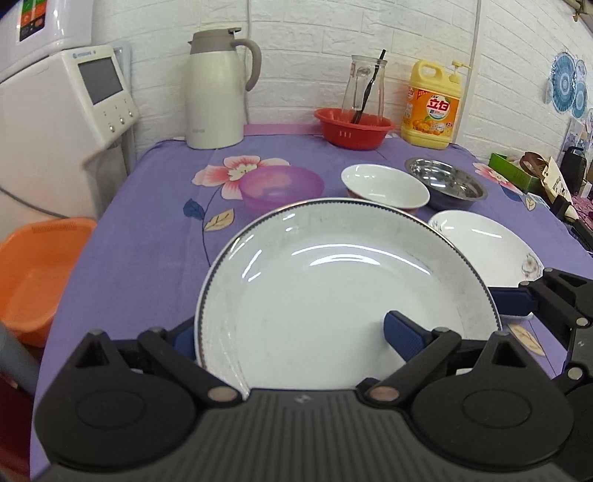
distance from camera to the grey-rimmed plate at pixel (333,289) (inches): 6.6
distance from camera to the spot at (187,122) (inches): 19.7
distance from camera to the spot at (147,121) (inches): 21.9
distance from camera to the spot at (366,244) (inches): 7.4
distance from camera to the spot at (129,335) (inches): 7.5
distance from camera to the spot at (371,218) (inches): 7.2
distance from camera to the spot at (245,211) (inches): 13.5
